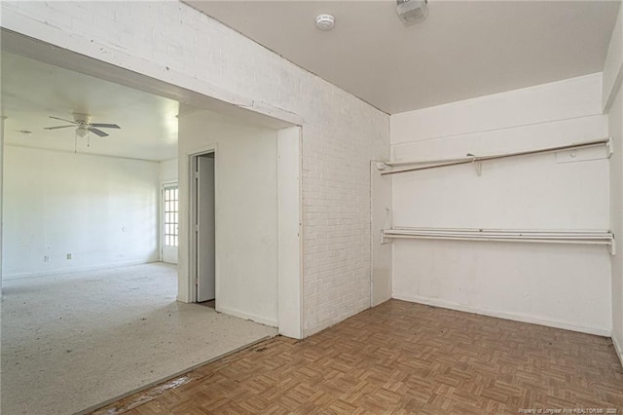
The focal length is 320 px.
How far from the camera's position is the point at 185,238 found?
477 centimetres

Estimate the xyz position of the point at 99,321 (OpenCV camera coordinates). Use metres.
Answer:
(-2.48, 1.34, 3.80)

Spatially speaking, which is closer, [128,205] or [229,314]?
[229,314]

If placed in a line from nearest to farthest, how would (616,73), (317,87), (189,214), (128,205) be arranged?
(616,73)
(317,87)
(189,214)
(128,205)

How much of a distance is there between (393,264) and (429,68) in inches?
108

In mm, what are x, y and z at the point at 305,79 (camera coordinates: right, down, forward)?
(-67, -1349, 3424)

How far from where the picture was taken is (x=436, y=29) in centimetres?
265

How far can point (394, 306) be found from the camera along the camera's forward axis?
4461 millimetres

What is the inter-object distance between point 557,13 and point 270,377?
3522 mm

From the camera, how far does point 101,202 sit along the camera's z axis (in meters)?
8.03

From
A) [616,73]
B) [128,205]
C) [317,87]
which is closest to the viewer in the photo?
[616,73]

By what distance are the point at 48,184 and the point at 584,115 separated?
375 inches

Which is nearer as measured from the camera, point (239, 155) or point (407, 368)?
point (407, 368)

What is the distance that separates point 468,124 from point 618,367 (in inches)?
115

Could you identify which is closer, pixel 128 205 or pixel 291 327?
pixel 291 327

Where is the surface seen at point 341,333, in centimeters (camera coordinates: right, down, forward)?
(32, 134, 346)

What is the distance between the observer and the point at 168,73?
2.19 meters

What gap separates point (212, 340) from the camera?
323 cm

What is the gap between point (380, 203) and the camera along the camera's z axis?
4637 mm

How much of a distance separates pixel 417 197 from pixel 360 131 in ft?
4.28

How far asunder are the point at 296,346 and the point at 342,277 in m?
1.03

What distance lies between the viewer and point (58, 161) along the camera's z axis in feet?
24.1

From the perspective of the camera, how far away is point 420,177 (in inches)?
185
